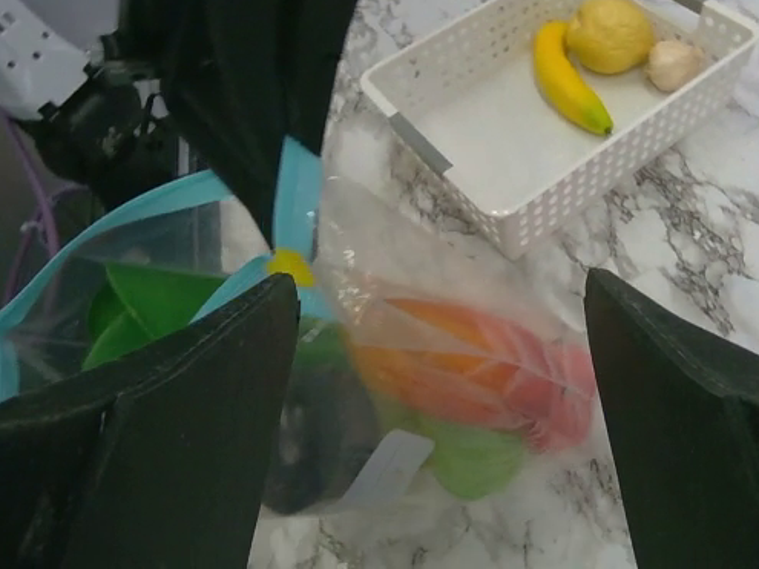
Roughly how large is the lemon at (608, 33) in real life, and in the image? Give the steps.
True size ≈ 7.8 cm
Edge pixels: (581, 6), (638, 63)
Size in the image = √((638 − 581)² + (63 − 6)²) = 81 px
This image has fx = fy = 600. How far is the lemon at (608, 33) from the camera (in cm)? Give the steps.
Depth = focal length × true size ÷ size in the image = 600 × 7.8 ÷ 81 = 57.8 cm
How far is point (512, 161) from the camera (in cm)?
56.2
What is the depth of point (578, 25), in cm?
58.1
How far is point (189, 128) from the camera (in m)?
0.230
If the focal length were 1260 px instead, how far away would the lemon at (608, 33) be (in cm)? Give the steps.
Depth = focal length × true size ÷ size in the image = 1260 × 7.8 ÷ 81 = 121.3 cm
